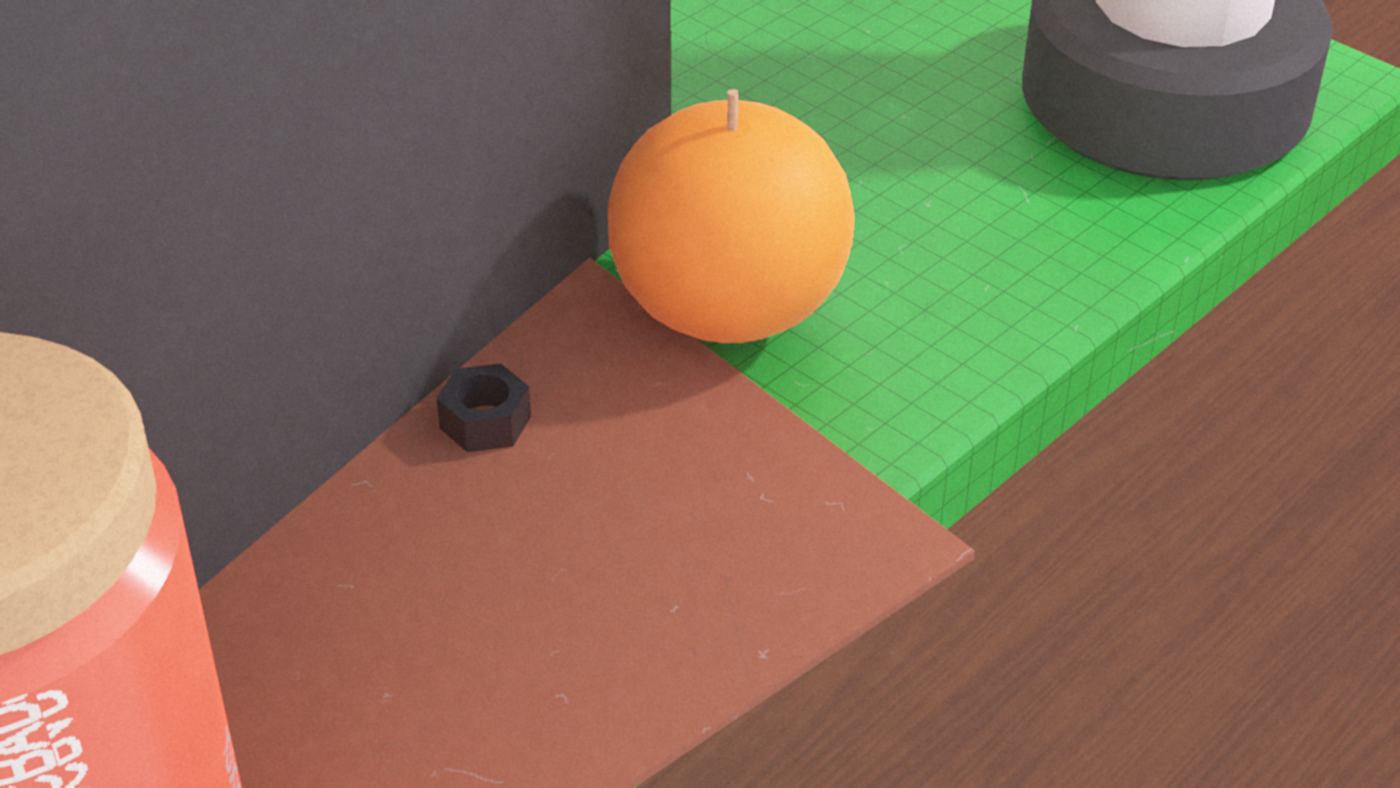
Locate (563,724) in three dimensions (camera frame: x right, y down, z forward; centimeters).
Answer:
(-2.8, 6.9, 44.4)

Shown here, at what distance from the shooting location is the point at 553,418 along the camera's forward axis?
0.51 meters

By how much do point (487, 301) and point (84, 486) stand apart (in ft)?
0.68

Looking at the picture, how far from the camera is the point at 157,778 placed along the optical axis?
35.3 cm

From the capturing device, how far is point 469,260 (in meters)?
0.51

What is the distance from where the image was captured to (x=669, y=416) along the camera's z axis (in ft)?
1.69

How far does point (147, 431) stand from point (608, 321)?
0.14 meters

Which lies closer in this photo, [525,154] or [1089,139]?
[525,154]

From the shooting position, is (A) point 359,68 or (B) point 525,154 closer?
(A) point 359,68

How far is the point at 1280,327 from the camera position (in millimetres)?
1833

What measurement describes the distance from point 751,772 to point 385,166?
105.6cm

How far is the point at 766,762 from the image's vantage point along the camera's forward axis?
4.851 ft

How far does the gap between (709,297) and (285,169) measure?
0.11 meters

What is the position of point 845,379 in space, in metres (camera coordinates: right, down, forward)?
(0.036, -0.004, 0.530)

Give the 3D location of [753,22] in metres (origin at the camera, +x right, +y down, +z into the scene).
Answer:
(0.016, -0.114, 0.653)

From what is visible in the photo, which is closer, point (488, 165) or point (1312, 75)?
point (488, 165)

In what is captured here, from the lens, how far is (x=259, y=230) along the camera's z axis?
441mm

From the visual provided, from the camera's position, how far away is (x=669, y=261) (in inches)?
19.80

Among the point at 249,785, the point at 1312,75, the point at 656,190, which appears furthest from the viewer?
the point at 1312,75

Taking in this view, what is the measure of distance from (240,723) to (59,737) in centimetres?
11.4

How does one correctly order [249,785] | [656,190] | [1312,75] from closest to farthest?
[249,785] → [656,190] → [1312,75]

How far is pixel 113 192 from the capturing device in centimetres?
40.0

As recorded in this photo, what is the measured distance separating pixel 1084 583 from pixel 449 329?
3.793 feet
